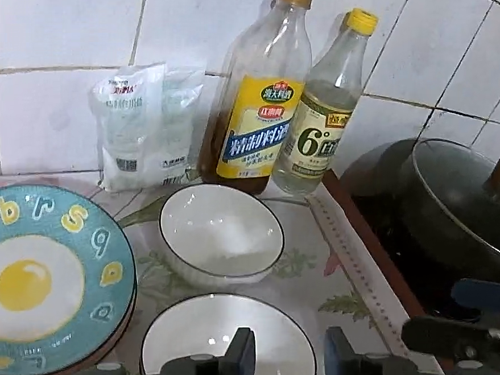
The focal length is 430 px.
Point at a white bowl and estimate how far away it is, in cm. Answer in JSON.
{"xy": [222, 238], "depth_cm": 44.3}
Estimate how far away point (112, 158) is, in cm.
42.5
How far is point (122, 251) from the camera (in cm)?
35.2
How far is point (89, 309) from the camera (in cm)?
32.5
